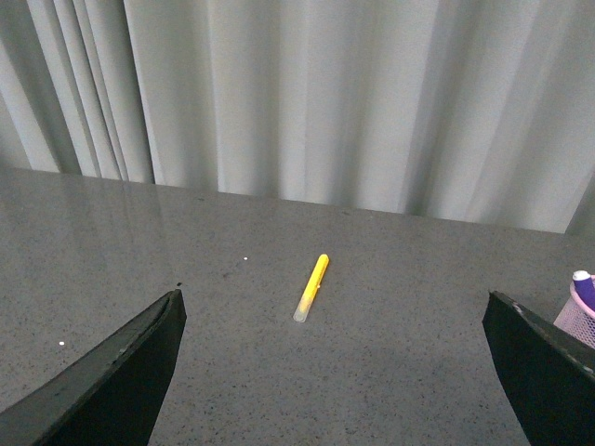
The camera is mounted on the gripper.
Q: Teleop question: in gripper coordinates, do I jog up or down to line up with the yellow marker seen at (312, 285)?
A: Down
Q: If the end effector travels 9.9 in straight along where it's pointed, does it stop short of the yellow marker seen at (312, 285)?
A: Yes
